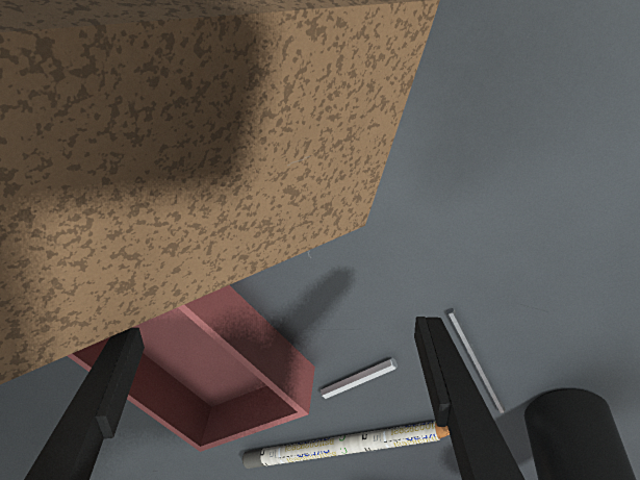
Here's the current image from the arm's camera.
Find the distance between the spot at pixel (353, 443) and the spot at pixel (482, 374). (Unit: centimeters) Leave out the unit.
6.9
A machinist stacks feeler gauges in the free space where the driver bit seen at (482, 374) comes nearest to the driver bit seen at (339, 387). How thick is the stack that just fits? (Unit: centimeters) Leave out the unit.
2.7
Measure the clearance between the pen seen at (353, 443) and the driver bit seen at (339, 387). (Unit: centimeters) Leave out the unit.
2.9
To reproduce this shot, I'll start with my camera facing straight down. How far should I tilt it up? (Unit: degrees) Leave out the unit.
38
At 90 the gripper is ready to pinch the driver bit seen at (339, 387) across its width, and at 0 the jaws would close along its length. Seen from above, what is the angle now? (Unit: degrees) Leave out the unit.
39
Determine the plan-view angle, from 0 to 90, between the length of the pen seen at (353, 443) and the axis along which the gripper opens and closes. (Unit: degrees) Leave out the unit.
23
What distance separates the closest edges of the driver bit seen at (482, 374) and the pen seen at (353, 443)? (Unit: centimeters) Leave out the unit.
1.4
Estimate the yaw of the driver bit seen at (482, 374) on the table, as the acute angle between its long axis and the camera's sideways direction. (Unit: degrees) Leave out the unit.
62
